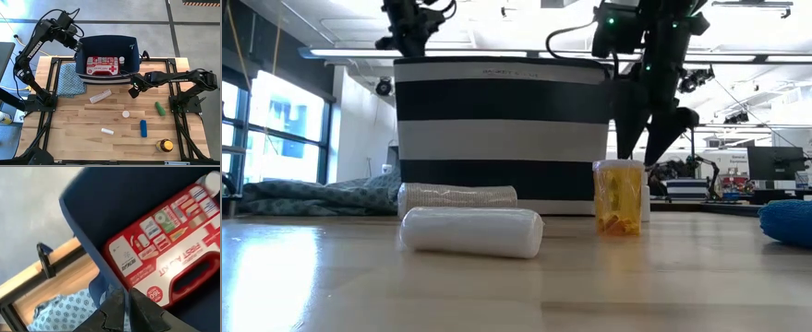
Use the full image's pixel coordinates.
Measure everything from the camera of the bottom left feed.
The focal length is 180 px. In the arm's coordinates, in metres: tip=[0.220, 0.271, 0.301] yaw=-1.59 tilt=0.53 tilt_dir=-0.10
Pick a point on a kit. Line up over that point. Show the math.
Kit: pixel (171, 247)
Spot straight below the gripper: (113, 297)
Error right in the image ≈ 0.109 m
Error up in the image ≈ 0.091 m
Image right, in the arm's axes = (cos(yaw), sin(yaw)) = (cos(-1.59), sin(-1.59)) = (-0.019, -1.000)
Image up, in the arm's axes = (-sin(yaw), cos(yaw)) = (1.000, -0.019)
Move = error right × image right + error up × image up = 0.109 × (-0.019, -1.000) + 0.091 × (1.000, -0.019) = (0.089, -0.111) m
Target = tip + move = (0.220, 0.271) + (0.089, -0.111) = (0.309, 0.160) m
Distance to move = √(0.089² + (-0.111)²) = 0.142 m
Lined up before the move (within 0.02 m)? 0.142 ≥ 0.02, so no
